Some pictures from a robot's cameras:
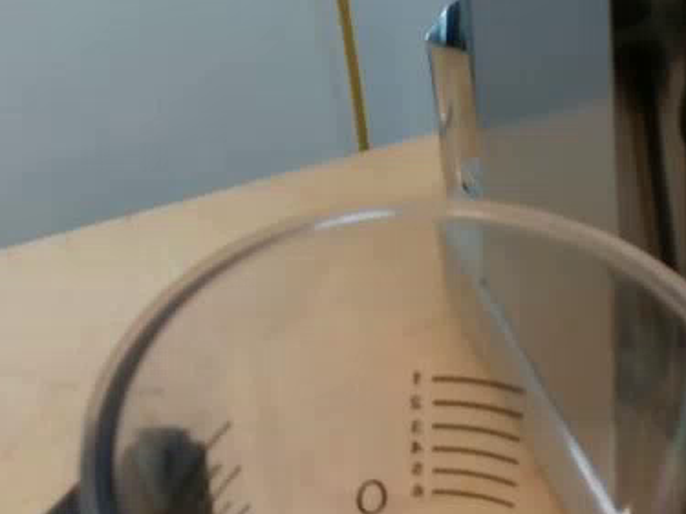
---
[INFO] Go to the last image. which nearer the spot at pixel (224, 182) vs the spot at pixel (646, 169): the spot at pixel (646, 169)
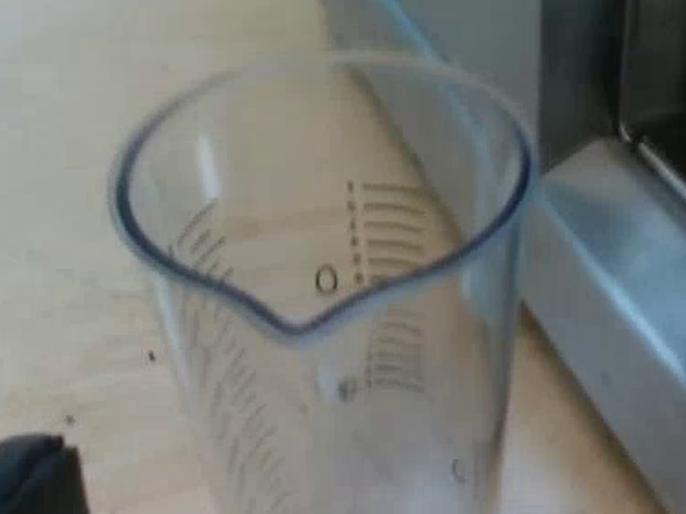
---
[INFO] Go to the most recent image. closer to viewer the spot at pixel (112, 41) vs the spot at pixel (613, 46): the spot at pixel (613, 46)
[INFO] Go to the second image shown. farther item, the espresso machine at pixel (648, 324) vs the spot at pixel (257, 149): the espresso machine at pixel (648, 324)
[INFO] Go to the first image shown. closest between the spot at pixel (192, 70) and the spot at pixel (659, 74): the spot at pixel (659, 74)
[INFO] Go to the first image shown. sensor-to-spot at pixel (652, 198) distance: 26.0 cm
